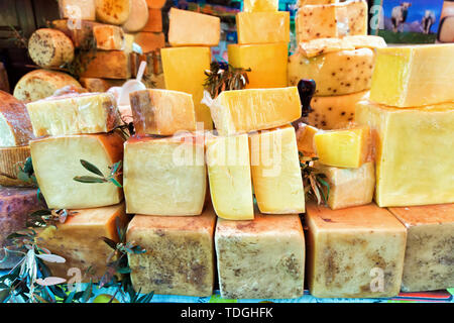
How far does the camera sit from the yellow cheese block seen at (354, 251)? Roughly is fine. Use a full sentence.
Seen from the camera, the yellow cheese block seen at (354, 251) lies at a depth of 1.14 m.
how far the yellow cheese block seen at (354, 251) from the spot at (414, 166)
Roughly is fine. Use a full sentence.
The straight-line distance between the yellow cheese block seen at (354, 251) and the spot at (414, 166) is 0.31 m.
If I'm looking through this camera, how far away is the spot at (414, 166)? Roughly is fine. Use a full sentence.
The distance between the lens and the spot at (414, 166) is 1.19 m.
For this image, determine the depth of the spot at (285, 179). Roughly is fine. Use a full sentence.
The depth of the spot at (285, 179) is 1.17 m.
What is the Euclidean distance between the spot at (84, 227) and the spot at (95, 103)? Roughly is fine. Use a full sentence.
The distance from the spot at (84, 227) to the spot at (95, 103) is 0.35 m.
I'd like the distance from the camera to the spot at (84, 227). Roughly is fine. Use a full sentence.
The estimated depth of the spot at (84, 227) from the camera is 1.17 m.
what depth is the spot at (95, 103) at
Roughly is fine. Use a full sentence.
In camera coordinates, the spot at (95, 103) has a depth of 1.17 m.
